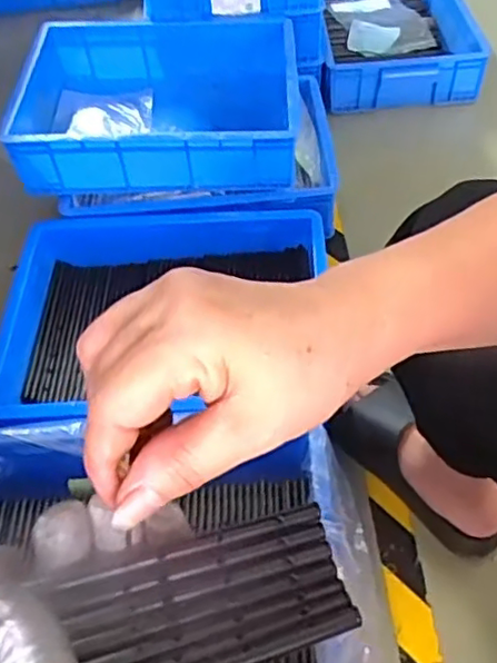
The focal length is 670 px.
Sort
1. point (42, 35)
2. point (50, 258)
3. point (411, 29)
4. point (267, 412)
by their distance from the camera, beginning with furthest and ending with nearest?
1. point (411, 29)
2. point (42, 35)
3. point (50, 258)
4. point (267, 412)

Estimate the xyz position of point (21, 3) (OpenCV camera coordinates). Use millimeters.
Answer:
(-566, -815, 1632)

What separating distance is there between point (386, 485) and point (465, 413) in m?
0.345

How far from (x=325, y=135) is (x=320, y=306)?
87.0 centimetres

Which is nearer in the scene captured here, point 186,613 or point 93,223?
point 186,613

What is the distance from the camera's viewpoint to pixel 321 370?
0.251 metres

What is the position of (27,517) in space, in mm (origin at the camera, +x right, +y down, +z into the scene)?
(-234, 195, 765)

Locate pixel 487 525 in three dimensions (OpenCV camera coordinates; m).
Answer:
(0.246, 0.197, 0.701)

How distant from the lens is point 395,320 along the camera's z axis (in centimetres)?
27.3

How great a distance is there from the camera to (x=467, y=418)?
478 millimetres

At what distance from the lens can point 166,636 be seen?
0.898 ft

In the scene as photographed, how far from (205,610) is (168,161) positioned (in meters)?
0.760

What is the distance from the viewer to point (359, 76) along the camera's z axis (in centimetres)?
119.7

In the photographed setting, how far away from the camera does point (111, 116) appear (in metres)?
1.125

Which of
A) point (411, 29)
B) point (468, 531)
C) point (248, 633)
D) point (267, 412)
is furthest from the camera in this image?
point (411, 29)

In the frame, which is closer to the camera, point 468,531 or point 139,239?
point 468,531

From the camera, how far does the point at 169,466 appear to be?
0.253 meters

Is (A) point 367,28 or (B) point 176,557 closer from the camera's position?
(B) point 176,557

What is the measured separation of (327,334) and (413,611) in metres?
0.580

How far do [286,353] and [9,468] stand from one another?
61.7 centimetres

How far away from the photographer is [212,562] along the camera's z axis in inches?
11.38

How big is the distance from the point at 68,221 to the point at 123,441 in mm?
780

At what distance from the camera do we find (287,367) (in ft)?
0.804
